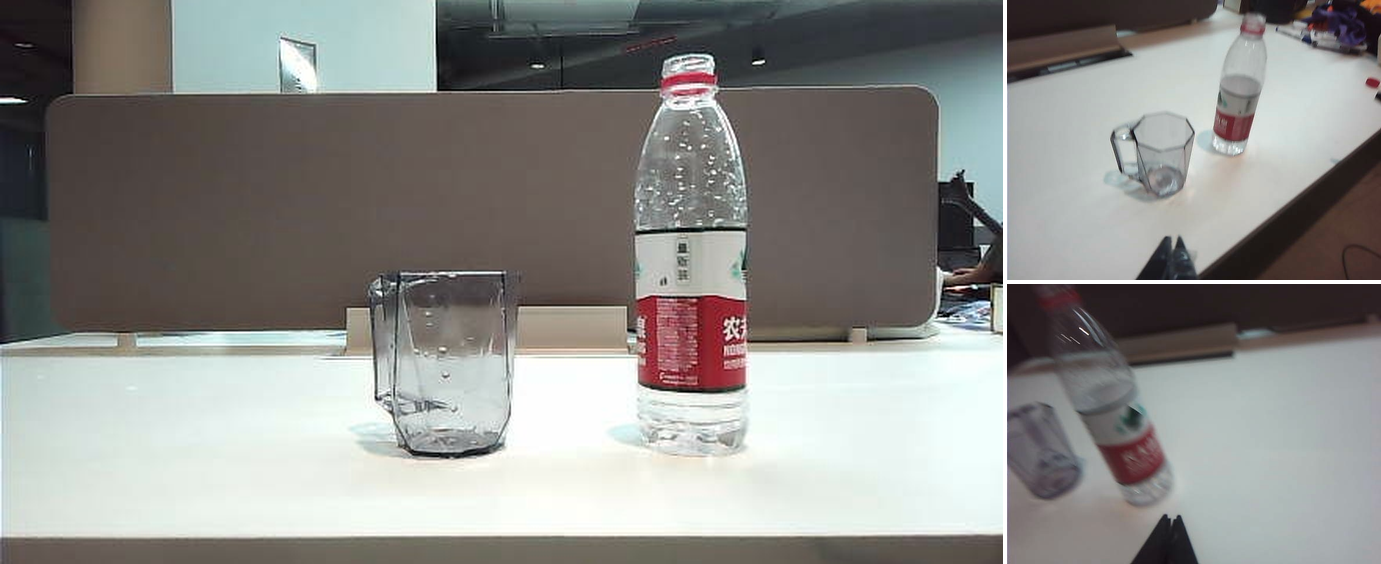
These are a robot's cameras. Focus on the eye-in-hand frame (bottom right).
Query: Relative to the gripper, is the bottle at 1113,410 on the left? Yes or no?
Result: Yes
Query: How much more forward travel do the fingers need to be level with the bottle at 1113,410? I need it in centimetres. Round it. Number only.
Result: 15
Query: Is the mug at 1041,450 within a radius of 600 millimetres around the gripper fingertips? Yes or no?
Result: Yes
